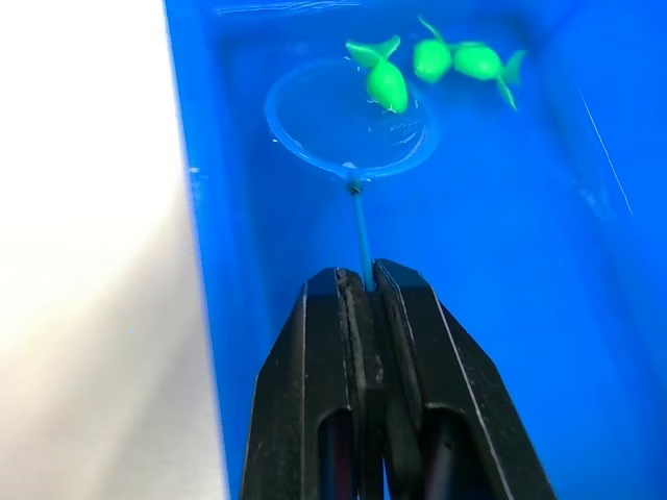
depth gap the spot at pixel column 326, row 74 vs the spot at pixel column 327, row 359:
120 millimetres
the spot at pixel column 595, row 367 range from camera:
169 millimetres
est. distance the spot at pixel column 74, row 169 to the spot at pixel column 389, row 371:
183 millimetres
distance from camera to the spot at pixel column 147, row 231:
179 millimetres
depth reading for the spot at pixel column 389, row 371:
65 millimetres
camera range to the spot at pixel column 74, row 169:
185 millimetres
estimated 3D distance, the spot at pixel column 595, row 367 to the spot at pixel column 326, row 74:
170 millimetres
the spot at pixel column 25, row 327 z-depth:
161 millimetres
